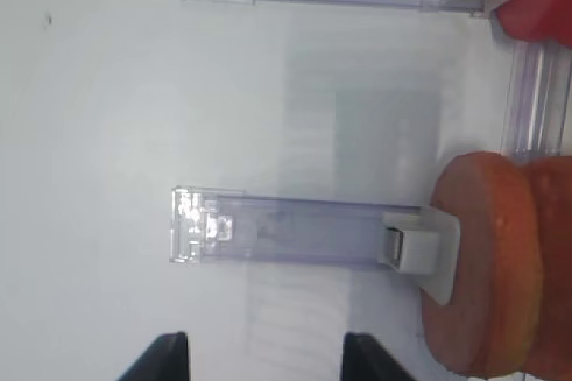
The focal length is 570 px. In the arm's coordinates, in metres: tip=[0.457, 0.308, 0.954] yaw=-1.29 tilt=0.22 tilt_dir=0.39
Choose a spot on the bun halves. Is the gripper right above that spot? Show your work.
Bun halves: pixel (524, 277)
Going straight down, the gripper lands at: (269, 227)
Gap right in the picture ≈ 0.088 m
Gap up in the picture ≈ -0.002 m
Picture right, in the arm's axes = (cos(yaw), sin(yaw)) = (cos(-1.29), sin(-1.29)) = (0.277, -0.961)
Picture up, in the arm's axes = (-sin(yaw), cos(yaw)) = (0.961, 0.277)
Move = gap right × picture right + gap up × picture up = 0.088 × (0.277, -0.961) + (-0.002) × (0.961, 0.277) = (0.022, -0.085) m
Goal = tip + move = (0.457, 0.308) + (0.022, -0.085) = (0.479, 0.223) m
Distance to move = √(0.022² + (-0.085)²) = 0.088 m
Lined up (within 0.02 m)? 0.088 ≥ 0.02, so no
